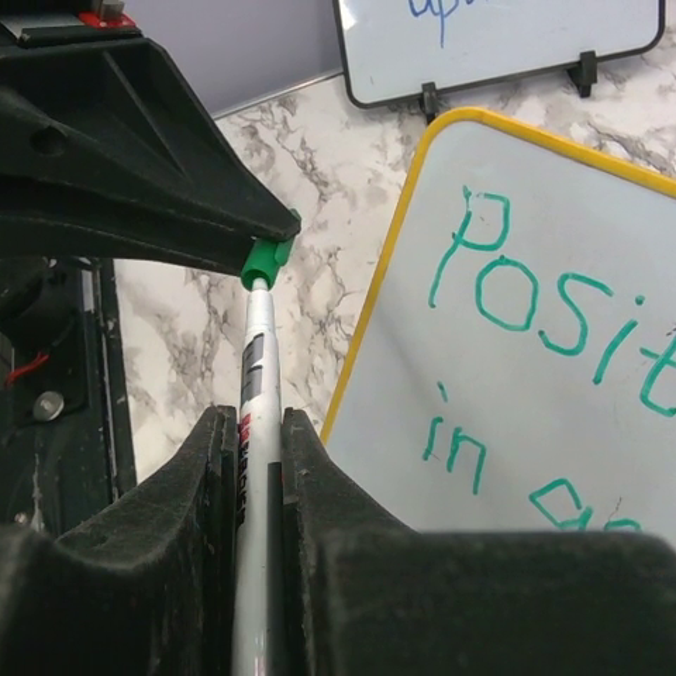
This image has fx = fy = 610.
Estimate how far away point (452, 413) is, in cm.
32.1
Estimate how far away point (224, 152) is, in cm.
20.4
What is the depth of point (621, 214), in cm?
24.3
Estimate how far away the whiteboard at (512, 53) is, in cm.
57.9
